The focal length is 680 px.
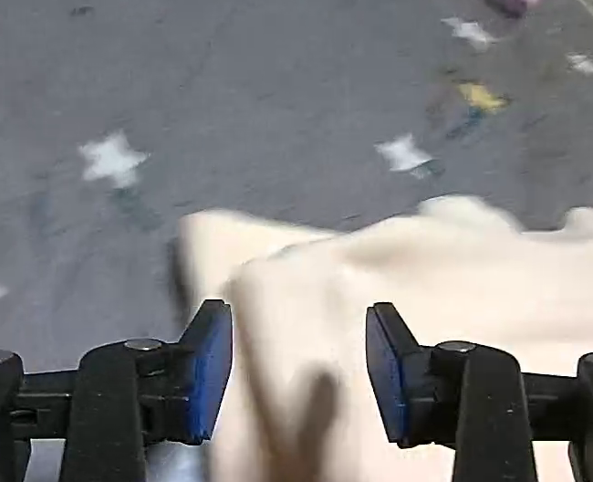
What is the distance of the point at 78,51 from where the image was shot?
275 mm

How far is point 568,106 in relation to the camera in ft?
1.225

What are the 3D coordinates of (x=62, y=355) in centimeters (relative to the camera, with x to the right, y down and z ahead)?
(-7.2, 3.7, 20.0)

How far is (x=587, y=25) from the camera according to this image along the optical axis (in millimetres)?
448

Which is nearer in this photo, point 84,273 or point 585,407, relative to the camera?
point 585,407

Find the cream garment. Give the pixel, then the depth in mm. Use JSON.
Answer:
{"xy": [478, 315], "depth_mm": 223}

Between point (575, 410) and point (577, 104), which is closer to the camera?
point (575, 410)

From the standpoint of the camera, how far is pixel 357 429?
186 millimetres

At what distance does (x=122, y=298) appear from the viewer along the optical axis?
218 mm

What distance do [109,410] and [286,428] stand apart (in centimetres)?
10.4

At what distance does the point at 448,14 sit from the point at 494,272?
21.6 cm

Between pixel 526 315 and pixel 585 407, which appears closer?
pixel 585 407

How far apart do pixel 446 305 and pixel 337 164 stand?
89mm

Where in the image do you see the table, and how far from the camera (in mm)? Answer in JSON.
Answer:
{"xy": [296, 59], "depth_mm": 317}

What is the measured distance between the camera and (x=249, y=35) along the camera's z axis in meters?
0.318

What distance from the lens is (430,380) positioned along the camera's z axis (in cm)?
11.0

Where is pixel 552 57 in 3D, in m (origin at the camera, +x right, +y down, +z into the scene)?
(0.165, -0.114, 0.403)

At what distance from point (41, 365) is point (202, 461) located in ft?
0.184

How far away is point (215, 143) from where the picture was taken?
27.0cm
